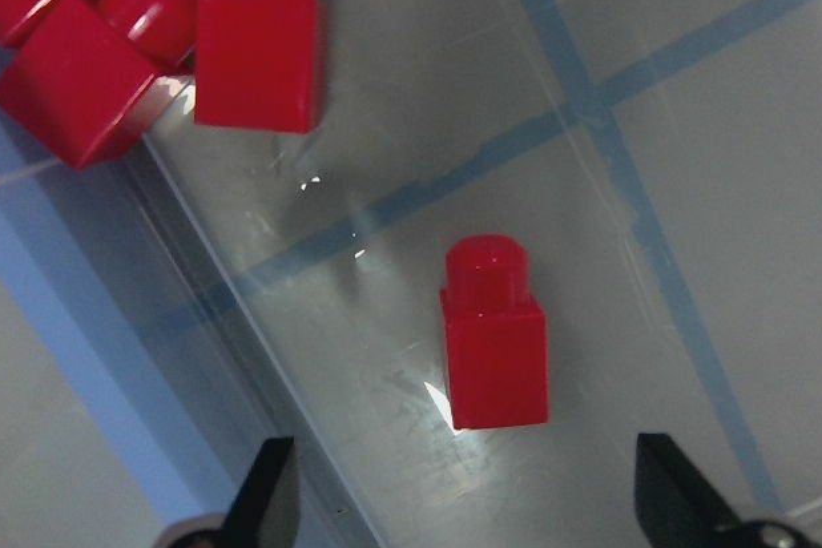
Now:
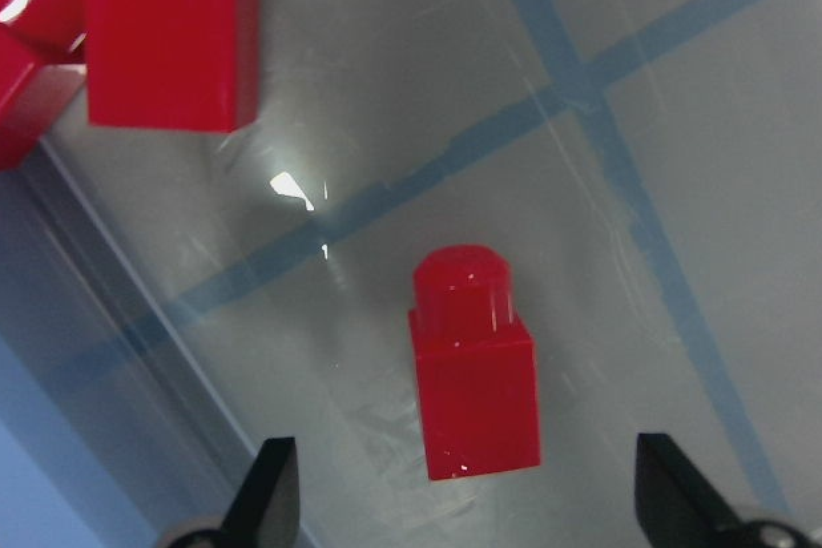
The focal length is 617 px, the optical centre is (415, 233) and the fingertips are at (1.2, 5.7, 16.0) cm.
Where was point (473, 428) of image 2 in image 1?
[491, 386]
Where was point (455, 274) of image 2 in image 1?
[481, 257]
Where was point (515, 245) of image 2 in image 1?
[532, 237]
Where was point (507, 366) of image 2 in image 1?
[523, 335]
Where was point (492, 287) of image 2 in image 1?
[512, 270]
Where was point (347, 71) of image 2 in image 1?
[396, 86]
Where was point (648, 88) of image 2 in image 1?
[652, 107]
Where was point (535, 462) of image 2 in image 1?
[544, 419]
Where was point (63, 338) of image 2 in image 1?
[154, 300]
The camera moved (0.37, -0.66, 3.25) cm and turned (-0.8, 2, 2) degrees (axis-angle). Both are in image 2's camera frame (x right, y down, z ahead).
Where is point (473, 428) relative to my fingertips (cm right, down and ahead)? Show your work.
Same point in image 1: (491, 386)
Lens distortion: small
Without the rotation = (491, 386) rotated by (0.8, -2, -2) degrees = (474, 374)
Disparity in y = 374 - 428 = -54 px
Pixels from centre = 374 - 233 = 141 px
Depth = (focal length * move down - pixels from centre * move ahead) / disparity = (617 * (-0.66) - 141 * 3.25) / (-54) = (-407.22 - 458.25) / (-54) = -865.47 / (-54) = 16.0 cm
Right of the camera = (x - centre x) * depth / focal length = (473 - 415) * 16.0 / 617 = 1.5 cm
Down from the camera = (y - centre y) * depth / focal length = (428 - 233) * 16.0 / 617 = 5.1 cm
From the fingertips = (right, down, depth) - fingertips = (1.5, 5.1, 16.0) - (1.2, 5.7, 16.0) = (0.3, -0.6, 0.0) cm
If I closed now, would that point be between the fingertips? yes
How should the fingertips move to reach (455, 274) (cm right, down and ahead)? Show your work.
Same point in image 1: (481, 257)
Lens distortion: small
Without the rotation = (481, 257) rotated by (0.8, -2, -2) degrees = (460, 246)
Disparity in y = 246 - 274 = -28 px
Pixels from centre = 246 - 233 = 13 px
Depth = (focal length * move down - pixels from centre * move ahead) / disparity = (617 * (-0.66) - 13 * 3.25) / (-28) = (-407.22 - 42.25) / (-28) = -449.47 / (-28) = 16.1 cm
Right of the camera = (x - centre x) * depth / focal length = (455 - 415) * 16.1 / 617 = 1.0 cm
Down from the camera = (y - centre y) * depth / focal length = (274 - 233) * 16.1 / 617 = 1.1 cm
From the fingertips = (right, down, depth) - fingertips = (1.0, 1.1, 16.1) - (1.2, 5.7, 16.0) = (-0.2, -4.6, 0.1) cm
If I closed now, would that point be between the fingertips? no
